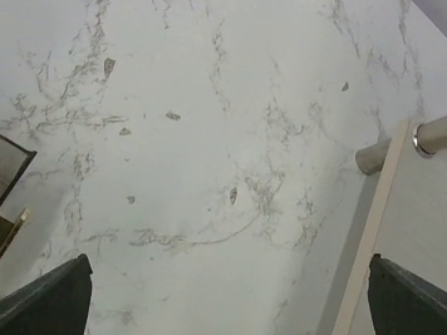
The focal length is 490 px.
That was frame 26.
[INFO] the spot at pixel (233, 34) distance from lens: 41.7 cm
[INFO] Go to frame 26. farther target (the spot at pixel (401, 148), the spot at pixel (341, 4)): the spot at pixel (341, 4)
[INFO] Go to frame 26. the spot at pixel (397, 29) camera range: 53.8 cm
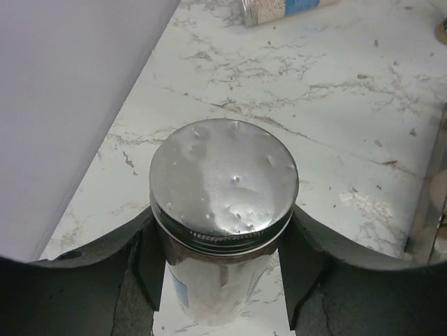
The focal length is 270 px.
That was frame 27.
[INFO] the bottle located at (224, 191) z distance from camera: 9.9 cm
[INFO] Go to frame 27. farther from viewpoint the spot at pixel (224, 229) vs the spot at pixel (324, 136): the spot at pixel (324, 136)
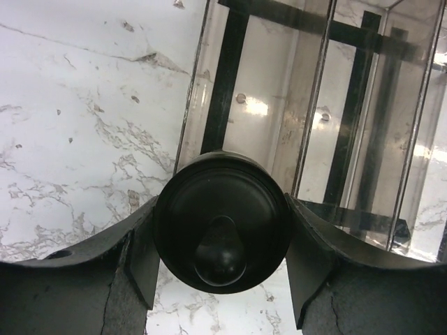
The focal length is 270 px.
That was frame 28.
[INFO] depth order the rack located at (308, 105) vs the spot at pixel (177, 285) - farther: the spot at pixel (177, 285)
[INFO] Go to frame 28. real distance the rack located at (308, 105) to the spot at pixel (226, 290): 12.7 cm
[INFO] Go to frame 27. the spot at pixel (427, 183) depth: 33.3 cm
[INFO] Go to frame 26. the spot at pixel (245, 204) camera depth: 37.5 cm
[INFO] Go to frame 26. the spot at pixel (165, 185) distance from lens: 34.6 cm
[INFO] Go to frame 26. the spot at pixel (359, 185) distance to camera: 44.4 cm
